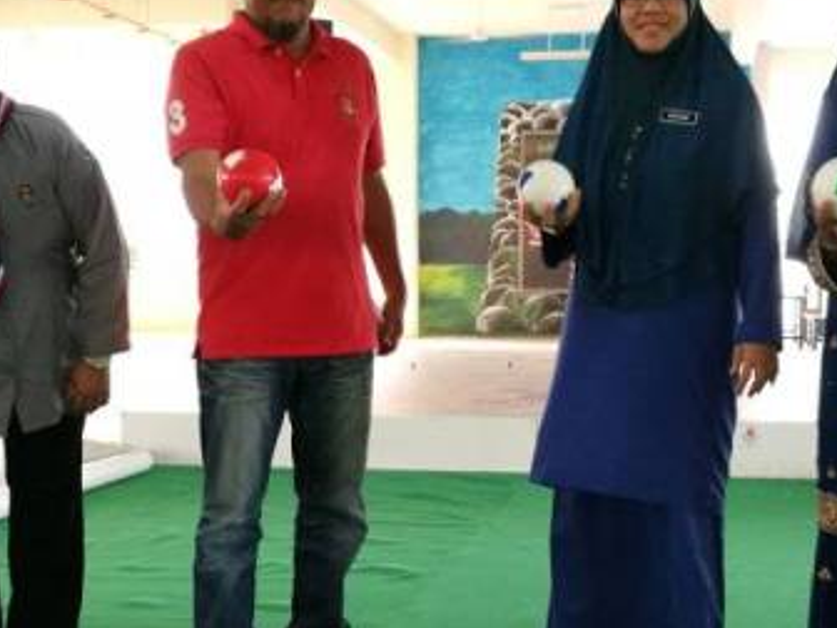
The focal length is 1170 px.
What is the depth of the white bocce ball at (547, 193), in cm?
223.8
